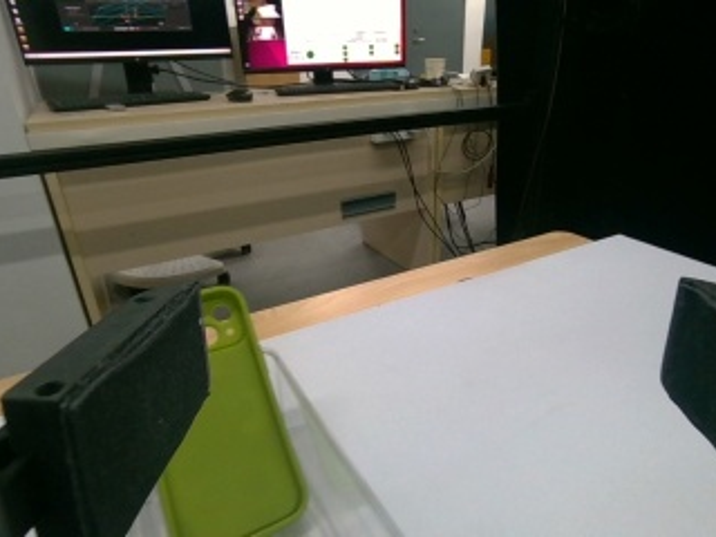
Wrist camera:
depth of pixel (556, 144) 1.5 m
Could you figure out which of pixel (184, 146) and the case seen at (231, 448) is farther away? Pixel (184, 146)
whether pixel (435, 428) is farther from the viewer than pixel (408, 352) No
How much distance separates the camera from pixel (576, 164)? 1.5 m
